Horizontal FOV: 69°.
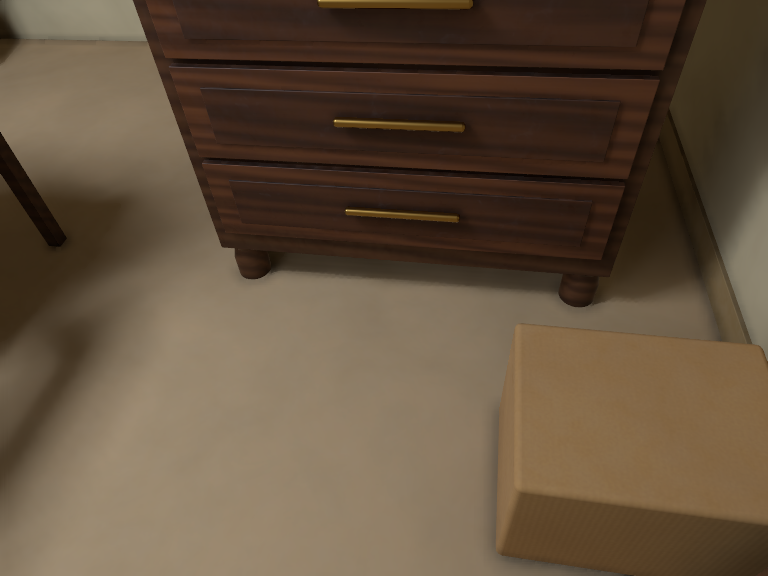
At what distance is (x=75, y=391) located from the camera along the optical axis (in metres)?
1.324

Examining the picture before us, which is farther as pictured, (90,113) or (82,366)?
(90,113)

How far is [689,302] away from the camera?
1.412 metres

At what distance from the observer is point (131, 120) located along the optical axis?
86.12 inches

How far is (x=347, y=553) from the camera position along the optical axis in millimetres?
1042

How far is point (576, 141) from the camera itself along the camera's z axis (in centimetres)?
105.6

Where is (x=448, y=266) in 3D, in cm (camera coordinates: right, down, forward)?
(17.9, -6.0, 154.5)

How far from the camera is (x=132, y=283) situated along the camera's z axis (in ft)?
5.130

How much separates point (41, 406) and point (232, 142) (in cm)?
76.6

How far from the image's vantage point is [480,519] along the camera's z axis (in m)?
1.072

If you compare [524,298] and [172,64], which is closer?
[172,64]

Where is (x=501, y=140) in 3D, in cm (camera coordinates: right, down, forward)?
(22.9, -28.7, 108.0)

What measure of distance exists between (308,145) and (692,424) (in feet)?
2.851

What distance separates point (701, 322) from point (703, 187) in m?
0.415

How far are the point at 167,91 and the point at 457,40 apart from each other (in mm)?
604

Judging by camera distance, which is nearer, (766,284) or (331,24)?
(331,24)

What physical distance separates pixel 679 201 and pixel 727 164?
0.918 feet

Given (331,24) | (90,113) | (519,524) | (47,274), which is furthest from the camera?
(90,113)

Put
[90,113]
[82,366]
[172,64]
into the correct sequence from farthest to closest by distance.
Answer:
[90,113], [82,366], [172,64]

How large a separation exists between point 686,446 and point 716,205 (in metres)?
0.864

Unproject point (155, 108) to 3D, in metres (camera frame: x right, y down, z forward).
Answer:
(-0.923, -0.725, 2.243)

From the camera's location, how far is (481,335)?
1.375 meters

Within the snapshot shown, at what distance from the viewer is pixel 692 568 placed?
915 millimetres
